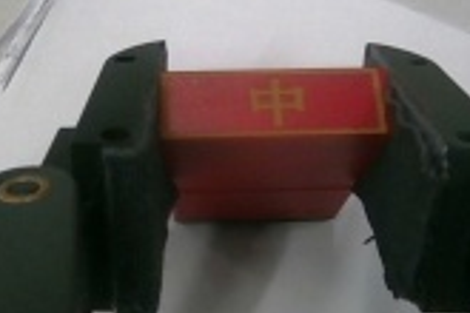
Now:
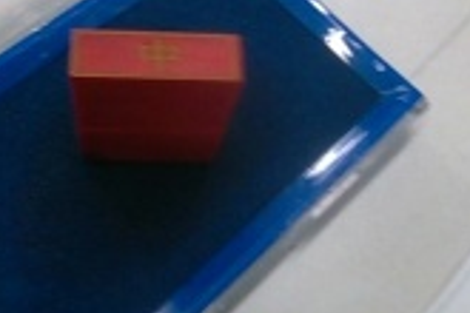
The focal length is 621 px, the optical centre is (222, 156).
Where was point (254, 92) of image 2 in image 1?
out of view
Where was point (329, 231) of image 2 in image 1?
out of view
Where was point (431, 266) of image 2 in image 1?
out of view
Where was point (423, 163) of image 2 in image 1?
out of view
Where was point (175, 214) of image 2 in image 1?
out of view
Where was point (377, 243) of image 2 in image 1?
out of view
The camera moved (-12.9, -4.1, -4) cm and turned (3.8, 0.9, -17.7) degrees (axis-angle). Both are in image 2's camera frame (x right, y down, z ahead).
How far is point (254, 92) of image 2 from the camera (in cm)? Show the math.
In image 1: out of view, so can't triangulate
Depth ≈ 16.7 cm
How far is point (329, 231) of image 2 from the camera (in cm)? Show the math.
In image 1: out of view, so can't triangulate
Depth ≈ 17.0 cm
